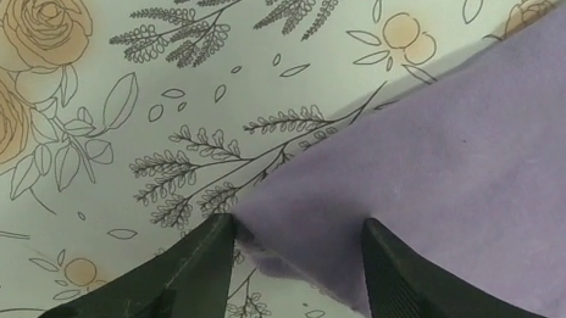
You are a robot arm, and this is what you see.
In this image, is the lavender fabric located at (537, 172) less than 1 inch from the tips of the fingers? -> No
